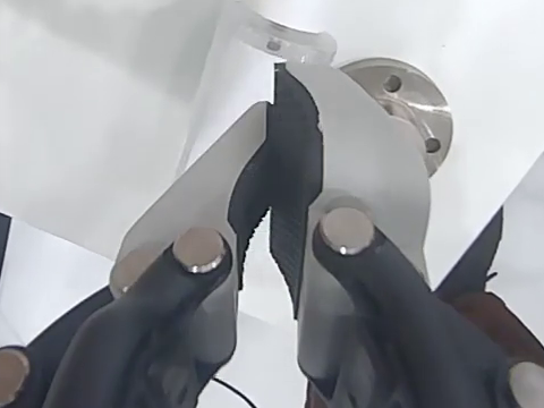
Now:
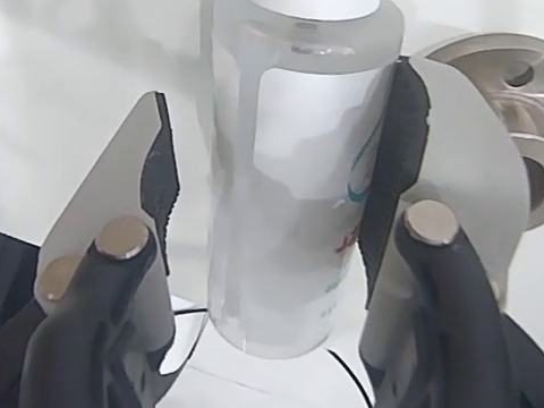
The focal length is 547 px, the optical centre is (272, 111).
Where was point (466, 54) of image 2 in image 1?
[359, 68]
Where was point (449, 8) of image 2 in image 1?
[351, 38]
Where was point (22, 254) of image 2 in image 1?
out of view
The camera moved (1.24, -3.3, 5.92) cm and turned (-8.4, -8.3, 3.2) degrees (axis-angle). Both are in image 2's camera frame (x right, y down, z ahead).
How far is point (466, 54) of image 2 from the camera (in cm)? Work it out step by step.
Same point in image 1: (359, 68)
Lens distortion: small
Corrected for the turn = (359, 68) rotated by (8.4, 8.3, -3.2) degrees = (441, -25)
Shift in y = -25 - 54 = -79 px
Pixels from centre = -25 - 111 = -136 px
Depth = (focal length * move down - pixels from centre * move ahead) / shift = (547 * (-3.3) - (-136) * 5.92) / (-79) = (-1805.1 - (-805.12)) / (-79) = -999.98 / (-79) = 12.7 cm
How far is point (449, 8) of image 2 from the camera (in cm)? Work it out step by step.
Same point in image 1: (351, 38)
Lens distortion: small
Corrected for the turn = (351, 38) rotated by (8.4, 8.3, -3.2) degrees = (431, -57)
Shift in y = -57 - 8 = -65 px
Pixels from centre = -57 - 111 = -168 px
Depth = (focal length * move down - pixels from centre * move ahead) / shift = (547 * (-3.3) - (-168) * 5.92) / (-65) = (-1805.1 - (-994.56)) / (-65) = -810.54 / (-65) = 12.5 cm
